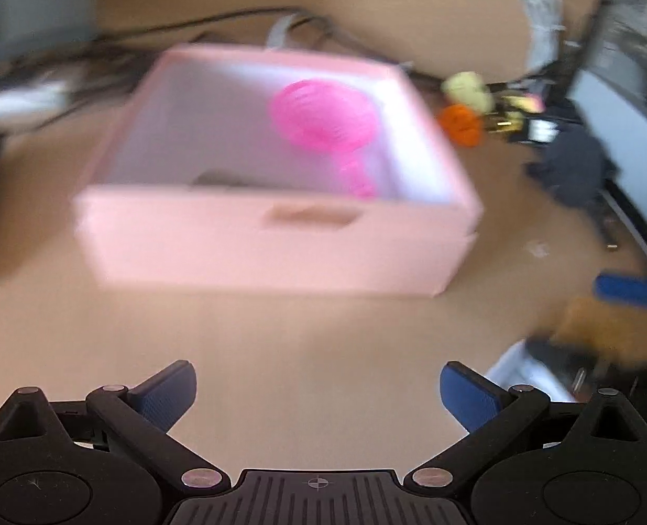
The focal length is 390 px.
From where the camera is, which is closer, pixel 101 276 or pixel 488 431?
pixel 488 431

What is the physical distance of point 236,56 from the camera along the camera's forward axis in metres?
0.273

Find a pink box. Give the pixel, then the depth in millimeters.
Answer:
(273, 238), 176 millimeters

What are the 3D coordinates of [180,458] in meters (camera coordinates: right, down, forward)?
(-0.027, 0.037, 0.064)

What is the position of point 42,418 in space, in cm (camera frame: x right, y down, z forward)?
(-6.3, 3.5, 6.6)

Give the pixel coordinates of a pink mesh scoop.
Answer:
(320, 120)

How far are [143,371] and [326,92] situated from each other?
0.250 m

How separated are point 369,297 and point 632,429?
167 millimetres

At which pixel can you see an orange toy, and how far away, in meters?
(459, 123), 0.368 meters

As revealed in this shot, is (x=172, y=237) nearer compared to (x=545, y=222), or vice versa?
(x=172, y=237)

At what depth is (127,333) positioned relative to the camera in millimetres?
178

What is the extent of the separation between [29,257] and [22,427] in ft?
0.573

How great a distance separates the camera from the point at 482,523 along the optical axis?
4.7cm

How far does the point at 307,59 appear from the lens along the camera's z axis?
0.292 m

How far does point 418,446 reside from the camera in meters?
0.168

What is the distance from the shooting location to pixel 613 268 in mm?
296

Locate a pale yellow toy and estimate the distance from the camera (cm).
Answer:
[468,89], 39.9 cm

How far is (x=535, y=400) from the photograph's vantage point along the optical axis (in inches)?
3.40

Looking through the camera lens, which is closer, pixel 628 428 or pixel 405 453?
pixel 628 428

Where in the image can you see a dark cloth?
(572, 169)

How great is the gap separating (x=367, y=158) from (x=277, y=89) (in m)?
0.096

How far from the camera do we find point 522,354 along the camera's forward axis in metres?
0.178
